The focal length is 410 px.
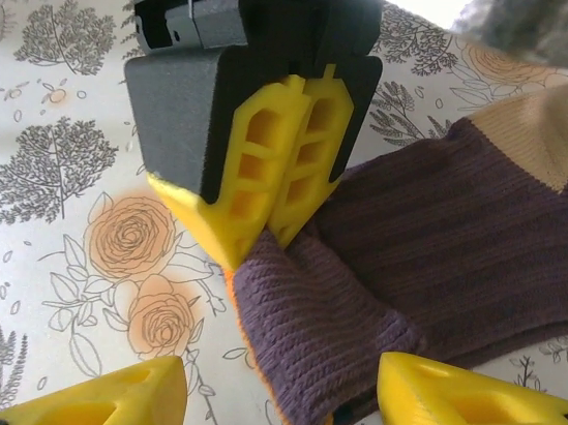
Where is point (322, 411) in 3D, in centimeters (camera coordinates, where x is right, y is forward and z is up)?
(0.9, 9.5, -4.7)

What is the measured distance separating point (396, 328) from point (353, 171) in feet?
0.235

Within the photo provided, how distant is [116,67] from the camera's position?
216 millimetres

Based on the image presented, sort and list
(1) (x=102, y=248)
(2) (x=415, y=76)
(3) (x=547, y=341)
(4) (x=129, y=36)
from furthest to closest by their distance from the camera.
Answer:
(4) (x=129, y=36)
(2) (x=415, y=76)
(1) (x=102, y=248)
(3) (x=547, y=341)

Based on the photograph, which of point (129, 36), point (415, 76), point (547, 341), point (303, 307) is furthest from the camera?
point (129, 36)

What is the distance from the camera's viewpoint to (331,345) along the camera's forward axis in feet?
0.336

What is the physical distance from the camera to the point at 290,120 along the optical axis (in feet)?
0.326

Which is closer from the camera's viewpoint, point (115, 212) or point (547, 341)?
point (547, 341)

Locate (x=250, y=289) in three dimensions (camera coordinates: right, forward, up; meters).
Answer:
(-0.009, 0.112, -0.021)

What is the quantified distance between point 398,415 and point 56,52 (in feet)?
0.818

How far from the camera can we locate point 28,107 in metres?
0.210

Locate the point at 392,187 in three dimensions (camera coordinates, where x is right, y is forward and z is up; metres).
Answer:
(0.042, 0.157, 0.009)

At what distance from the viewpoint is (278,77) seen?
91 mm

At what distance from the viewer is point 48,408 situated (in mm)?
66

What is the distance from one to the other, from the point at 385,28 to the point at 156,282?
168 millimetres

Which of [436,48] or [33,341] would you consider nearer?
[33,341]

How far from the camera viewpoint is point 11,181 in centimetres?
19.0

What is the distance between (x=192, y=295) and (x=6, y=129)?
0.458ft

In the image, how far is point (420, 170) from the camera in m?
0.159

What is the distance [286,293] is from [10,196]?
0.151 metres

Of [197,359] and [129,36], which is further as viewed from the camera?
[129,36]

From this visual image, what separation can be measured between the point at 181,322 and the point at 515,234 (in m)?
0.127

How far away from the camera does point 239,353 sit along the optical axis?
0.476ft
